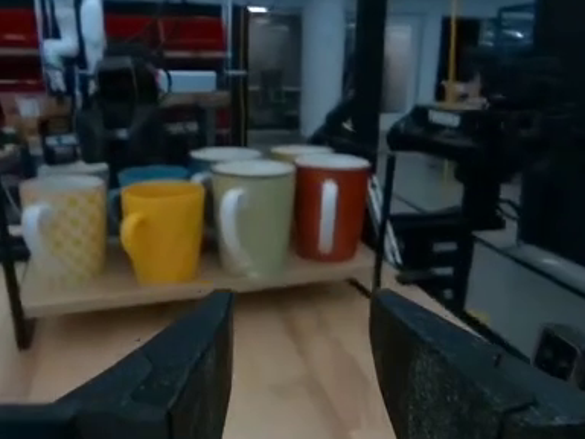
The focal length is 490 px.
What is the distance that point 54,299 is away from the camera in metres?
0.48

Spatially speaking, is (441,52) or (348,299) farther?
(441,52)

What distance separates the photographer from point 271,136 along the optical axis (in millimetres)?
4446

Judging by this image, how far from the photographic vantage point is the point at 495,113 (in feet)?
2.81

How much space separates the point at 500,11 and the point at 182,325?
4.65 meters

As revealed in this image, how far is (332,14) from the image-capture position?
4250 millimetres

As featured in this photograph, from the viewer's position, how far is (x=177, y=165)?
0.62 m

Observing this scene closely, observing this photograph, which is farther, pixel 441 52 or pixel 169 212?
pixel 441 52

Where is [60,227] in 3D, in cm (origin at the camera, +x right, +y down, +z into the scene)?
(-23.6, 0.9, 48.7)

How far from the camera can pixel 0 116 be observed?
3.53m

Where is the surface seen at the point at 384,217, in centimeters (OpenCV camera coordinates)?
(11.2, -0.2, 61.3)

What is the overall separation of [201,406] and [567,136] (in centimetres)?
77.3

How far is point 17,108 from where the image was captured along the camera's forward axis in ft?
11.19

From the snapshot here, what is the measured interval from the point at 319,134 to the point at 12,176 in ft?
1.60

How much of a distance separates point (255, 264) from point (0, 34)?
14.810ft

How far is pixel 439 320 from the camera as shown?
8.9 centimetres

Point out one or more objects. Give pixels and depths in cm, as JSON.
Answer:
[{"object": "tray", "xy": [5, 256], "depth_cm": 44.5}, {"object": "yellow mug", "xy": [162, 229], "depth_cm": 50.5}, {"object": "patterned cream mug", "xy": [67, 229], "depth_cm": 49.1}]

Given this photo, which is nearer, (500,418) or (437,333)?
(500,418)
